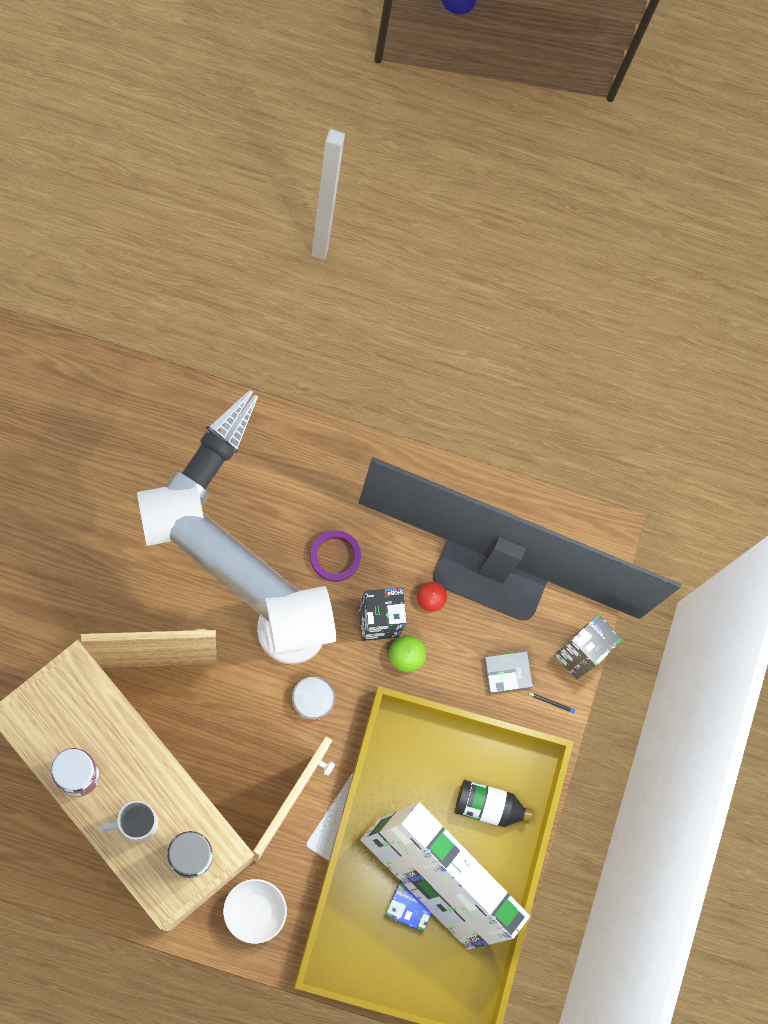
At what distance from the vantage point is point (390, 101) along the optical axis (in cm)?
514.6

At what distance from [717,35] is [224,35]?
4.145 ft

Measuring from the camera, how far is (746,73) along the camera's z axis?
5.234 metres

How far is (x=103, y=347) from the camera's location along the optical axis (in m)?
4.189

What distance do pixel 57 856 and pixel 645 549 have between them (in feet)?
5.605

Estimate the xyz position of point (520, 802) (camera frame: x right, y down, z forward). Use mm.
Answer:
(271, 577, 4061)

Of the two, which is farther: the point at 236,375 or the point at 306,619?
the point at 236,375

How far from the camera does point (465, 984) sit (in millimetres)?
3981

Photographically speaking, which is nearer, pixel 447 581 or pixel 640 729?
pixel 447 581

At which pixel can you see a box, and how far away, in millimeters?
[382,614], 3921 millimeters

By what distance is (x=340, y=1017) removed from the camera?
468.3cm

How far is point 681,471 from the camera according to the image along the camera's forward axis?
5.006 metres

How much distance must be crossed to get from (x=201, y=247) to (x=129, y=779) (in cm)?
178.9

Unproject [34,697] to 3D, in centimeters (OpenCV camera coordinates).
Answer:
(-62.6, 33.2, 366.1)

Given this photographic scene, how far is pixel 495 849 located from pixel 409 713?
31.7 centimetres

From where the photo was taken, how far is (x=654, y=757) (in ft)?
15.049

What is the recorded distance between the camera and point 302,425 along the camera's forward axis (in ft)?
13.736

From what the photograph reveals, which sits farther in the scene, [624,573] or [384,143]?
[384,143]
